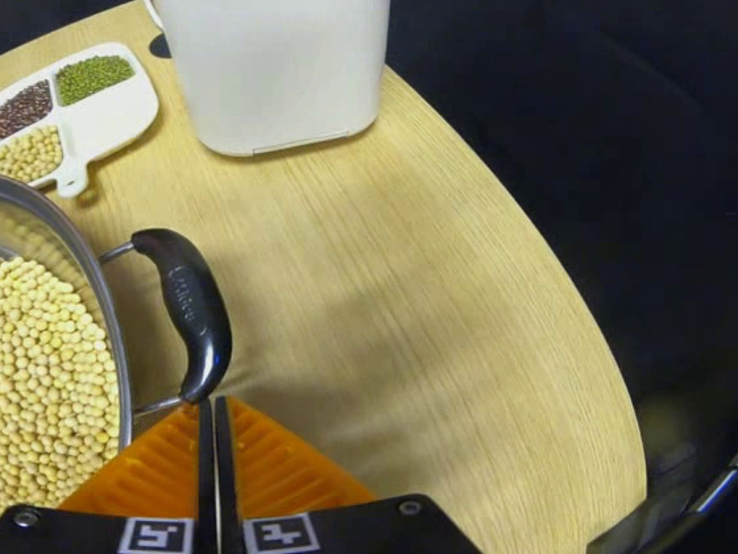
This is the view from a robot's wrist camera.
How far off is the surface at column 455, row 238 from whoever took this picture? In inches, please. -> 9.1 in
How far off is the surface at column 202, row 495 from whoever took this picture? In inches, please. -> 3.3 in
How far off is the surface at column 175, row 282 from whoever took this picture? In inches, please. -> 5.0 in
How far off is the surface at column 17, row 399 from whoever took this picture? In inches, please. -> 6.0 in
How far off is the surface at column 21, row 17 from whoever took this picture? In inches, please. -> 11.2 in
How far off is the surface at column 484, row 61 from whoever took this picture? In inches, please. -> 22.4 in
